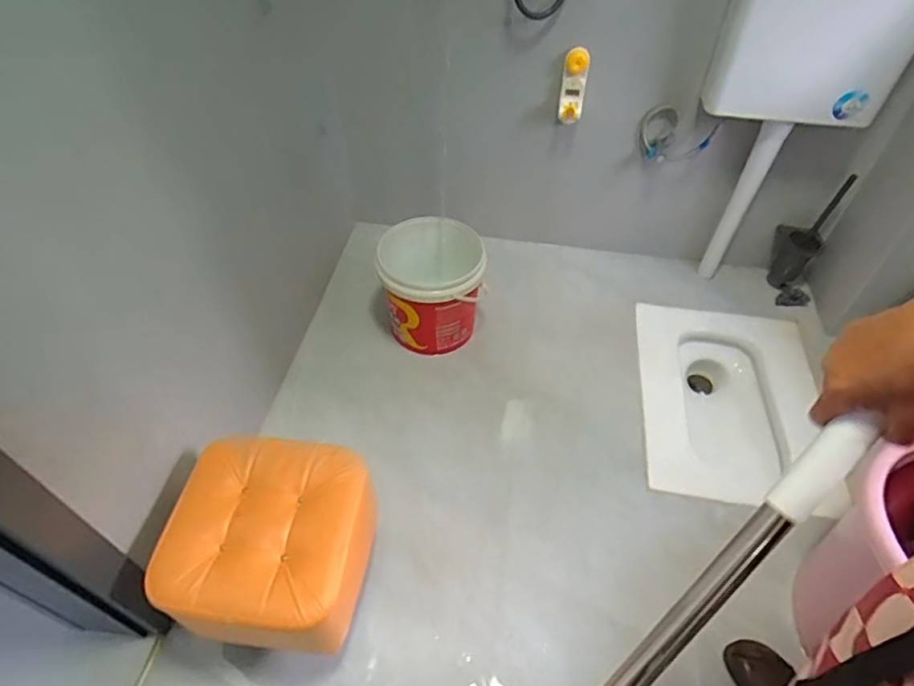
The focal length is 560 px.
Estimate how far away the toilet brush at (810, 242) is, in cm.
158.7
